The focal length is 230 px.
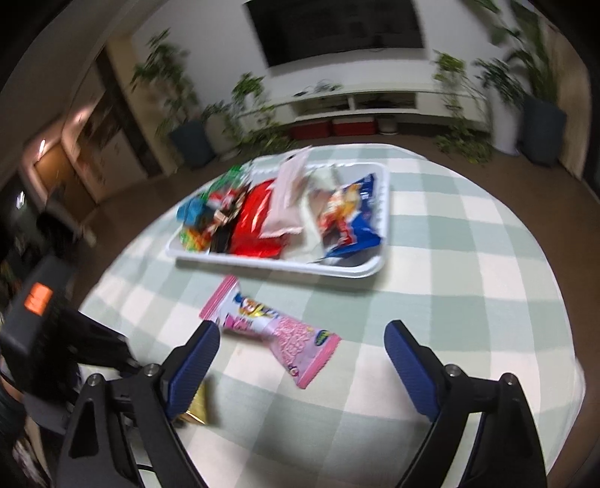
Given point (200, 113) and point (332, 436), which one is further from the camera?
point (200, 113)

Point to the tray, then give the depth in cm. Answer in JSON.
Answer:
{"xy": [270, 262], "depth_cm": 20.5}

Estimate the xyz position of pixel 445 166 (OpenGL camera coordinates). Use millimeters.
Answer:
(883, 566, -1109)

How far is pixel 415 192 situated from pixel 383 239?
134mm

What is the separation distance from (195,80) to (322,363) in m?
2.704

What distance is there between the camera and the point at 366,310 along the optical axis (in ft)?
0.582

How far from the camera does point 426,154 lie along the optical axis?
1240mm

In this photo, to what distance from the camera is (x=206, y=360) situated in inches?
3.54

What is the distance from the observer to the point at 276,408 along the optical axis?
140mm

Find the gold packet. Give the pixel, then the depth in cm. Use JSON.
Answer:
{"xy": [200, 407], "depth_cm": 14.5}

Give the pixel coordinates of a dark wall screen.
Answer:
[337, 26]

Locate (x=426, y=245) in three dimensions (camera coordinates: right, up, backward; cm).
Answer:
(12.5, 1.4, -20.3)

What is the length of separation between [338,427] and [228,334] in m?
0.124

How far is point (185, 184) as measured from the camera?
2002 mm

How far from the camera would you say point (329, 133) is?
174.3 cm

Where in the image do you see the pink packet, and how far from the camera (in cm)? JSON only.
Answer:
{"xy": [270, 330], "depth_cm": 16.1}

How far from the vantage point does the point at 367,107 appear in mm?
1452

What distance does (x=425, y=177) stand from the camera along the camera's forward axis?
0.922ft

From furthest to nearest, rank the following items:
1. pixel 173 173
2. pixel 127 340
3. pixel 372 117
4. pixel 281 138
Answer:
pixel 173 173
pixel 281 138
pixel 372 117
pixel 127 340

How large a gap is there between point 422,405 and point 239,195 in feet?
0.845

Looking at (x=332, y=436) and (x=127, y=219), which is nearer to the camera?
(x=332, y=436)
